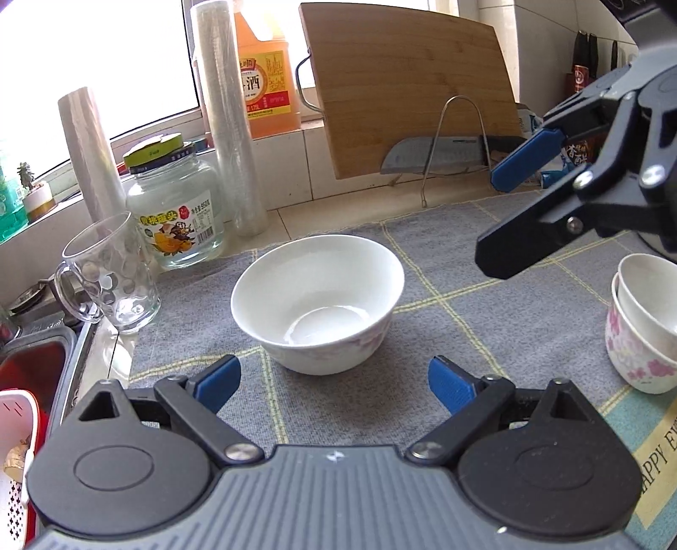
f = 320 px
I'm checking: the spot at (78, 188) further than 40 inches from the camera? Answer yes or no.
No.
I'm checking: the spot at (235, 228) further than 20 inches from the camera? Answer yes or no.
No.
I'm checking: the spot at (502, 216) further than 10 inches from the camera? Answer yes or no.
Yes.
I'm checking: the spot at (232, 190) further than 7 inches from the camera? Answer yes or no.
Yes.
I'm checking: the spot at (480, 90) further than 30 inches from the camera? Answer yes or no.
No.
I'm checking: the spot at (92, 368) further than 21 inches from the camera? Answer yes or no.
No.
